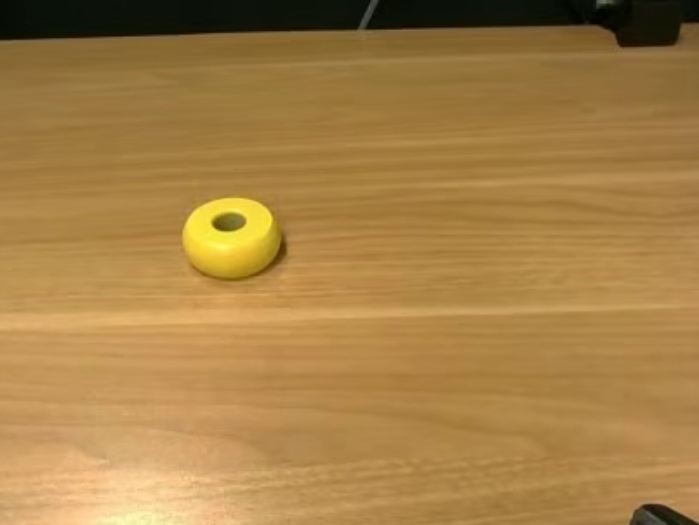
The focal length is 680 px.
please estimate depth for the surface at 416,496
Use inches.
9.4 in.
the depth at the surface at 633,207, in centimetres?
38.7 cm or so.
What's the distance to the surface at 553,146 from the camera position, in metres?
The camera is 0.439 m from the surface at 553,146.
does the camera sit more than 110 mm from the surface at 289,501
yep
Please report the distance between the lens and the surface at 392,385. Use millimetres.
Its depth is about 280 mm.
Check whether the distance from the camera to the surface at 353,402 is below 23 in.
yep
